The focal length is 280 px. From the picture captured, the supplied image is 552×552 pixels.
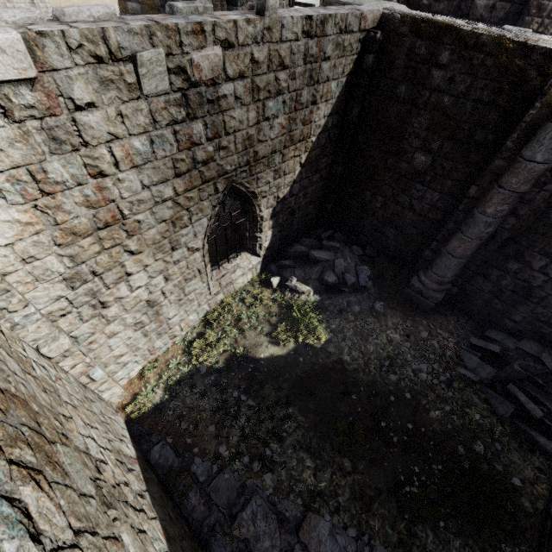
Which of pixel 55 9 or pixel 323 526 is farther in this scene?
pixel 323 526

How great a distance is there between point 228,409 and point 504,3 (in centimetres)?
1385

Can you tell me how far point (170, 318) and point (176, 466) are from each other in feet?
10.9

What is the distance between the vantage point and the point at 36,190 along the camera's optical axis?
3459 mm

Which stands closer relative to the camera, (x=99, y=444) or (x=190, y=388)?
(x=99, y=444)

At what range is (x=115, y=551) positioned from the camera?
2195 mm

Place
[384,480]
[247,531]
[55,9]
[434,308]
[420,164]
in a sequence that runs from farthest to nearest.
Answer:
[434,308] → [420,164] → [384,480] → [247,531] → [55,9]

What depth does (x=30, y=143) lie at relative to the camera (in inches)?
126

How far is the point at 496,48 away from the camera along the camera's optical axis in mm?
5449

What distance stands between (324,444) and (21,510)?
6.22 metres

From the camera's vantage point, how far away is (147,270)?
5645 millimetres

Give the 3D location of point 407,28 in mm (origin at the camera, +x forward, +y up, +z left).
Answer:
(6172, 5545, -2941)

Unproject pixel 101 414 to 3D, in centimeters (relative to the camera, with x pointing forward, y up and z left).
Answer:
(518, -260, 328)

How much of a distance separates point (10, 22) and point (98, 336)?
4.80m

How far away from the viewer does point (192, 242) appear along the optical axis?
6211mm

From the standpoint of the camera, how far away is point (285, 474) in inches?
241

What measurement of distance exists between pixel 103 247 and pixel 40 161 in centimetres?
154

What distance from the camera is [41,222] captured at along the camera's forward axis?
3.68 m

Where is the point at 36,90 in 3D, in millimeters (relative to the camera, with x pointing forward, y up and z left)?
(3004, 2014, 2605)

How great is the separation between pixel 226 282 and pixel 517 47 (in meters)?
8.20

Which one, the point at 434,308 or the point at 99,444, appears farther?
the point at 434,308

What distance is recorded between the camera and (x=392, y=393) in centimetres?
731

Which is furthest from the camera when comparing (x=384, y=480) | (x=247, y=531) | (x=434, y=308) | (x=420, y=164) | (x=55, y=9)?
(x=434, y=308)
